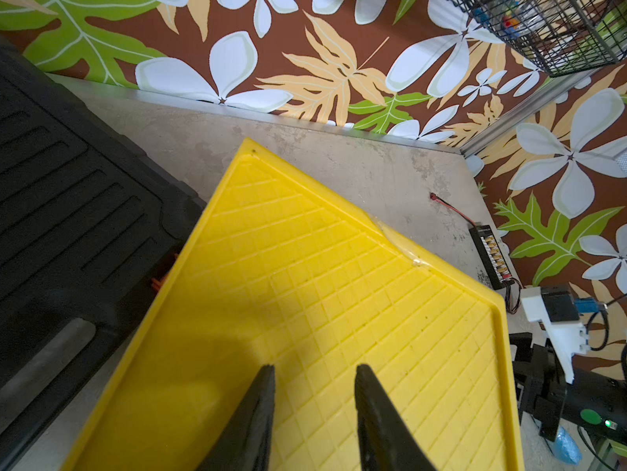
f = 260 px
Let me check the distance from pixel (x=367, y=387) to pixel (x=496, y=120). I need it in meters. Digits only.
0.866

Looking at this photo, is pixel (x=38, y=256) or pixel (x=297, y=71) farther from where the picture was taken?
pixel (x=297, y=71)

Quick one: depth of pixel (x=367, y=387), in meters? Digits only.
0.082

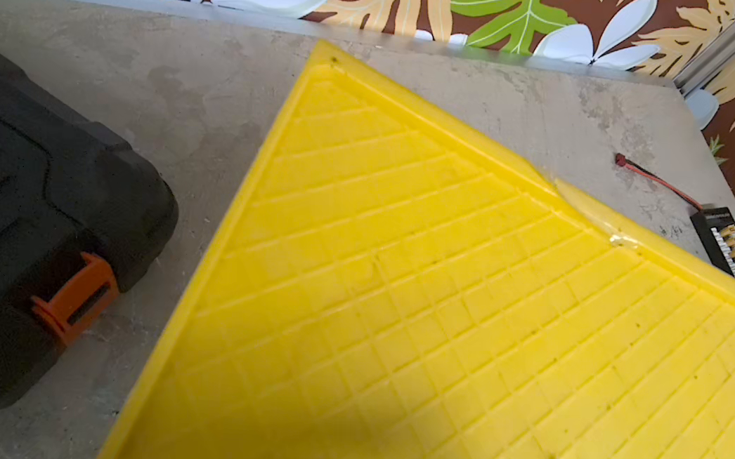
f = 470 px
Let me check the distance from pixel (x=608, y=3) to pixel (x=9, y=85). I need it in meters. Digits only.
0.592

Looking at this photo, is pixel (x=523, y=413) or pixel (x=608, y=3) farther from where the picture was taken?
pixel (x=608, y=3)

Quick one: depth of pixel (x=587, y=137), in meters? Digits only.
0.553

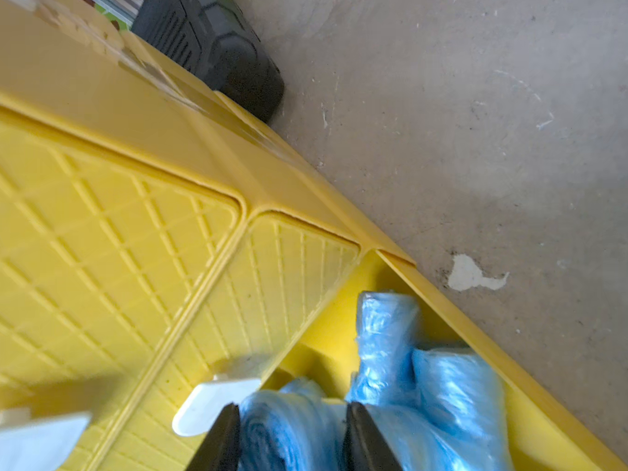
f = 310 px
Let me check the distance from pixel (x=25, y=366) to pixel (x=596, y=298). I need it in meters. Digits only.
0.229

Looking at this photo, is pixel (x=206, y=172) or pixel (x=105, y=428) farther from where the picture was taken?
pixel (x=105, y=428)

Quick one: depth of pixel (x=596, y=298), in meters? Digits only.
0.162

